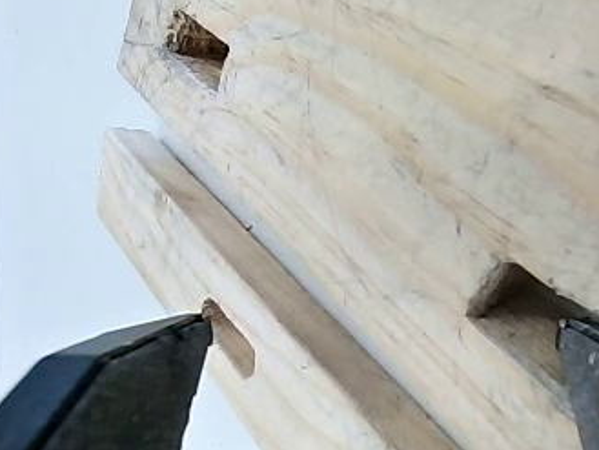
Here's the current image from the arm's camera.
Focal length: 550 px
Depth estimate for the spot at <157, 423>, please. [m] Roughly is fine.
0.08 m
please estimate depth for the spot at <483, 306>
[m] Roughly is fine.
0.10 m
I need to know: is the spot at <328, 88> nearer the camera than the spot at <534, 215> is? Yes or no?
no
